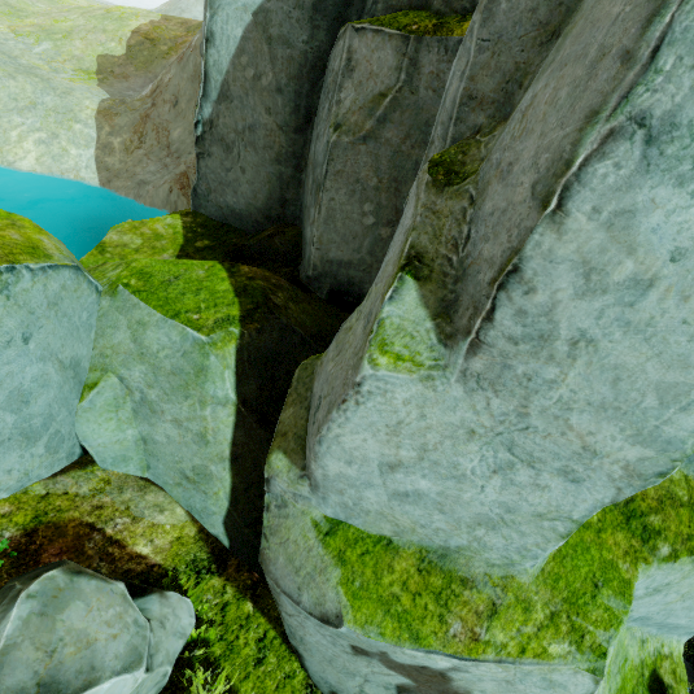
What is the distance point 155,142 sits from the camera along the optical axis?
27.3m

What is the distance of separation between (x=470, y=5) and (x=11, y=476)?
7054mm

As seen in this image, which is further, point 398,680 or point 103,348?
point 103,348

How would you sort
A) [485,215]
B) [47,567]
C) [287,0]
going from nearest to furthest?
[485,215], [47,567], [287,0]

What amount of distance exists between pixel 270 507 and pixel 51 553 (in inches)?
75.8

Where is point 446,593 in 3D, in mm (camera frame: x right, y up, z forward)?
(754, -1848, 2959)

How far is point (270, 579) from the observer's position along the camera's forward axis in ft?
11.9

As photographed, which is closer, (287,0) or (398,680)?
(398,680)

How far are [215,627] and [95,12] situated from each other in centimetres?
4683

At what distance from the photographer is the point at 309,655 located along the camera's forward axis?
3.64 meters

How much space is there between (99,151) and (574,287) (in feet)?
105

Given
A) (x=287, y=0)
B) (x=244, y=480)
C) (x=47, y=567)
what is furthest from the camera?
(x=287, y=0)

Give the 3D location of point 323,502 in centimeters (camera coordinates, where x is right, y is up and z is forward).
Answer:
(-18, -132, 344)

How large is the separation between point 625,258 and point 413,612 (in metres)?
2.73

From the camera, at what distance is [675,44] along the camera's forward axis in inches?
60.4

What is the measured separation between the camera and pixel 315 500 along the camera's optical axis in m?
3.50

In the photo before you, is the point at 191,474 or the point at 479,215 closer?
the point at 479,215

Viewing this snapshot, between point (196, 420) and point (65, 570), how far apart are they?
6.26 ft

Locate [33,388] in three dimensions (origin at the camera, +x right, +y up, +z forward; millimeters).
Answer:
(-2914, -405, 4061)

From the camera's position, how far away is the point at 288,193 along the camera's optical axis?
7.74m

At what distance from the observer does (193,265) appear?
5.30 meters

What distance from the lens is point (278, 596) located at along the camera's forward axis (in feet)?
11.8

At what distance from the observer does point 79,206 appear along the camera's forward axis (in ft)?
84.8
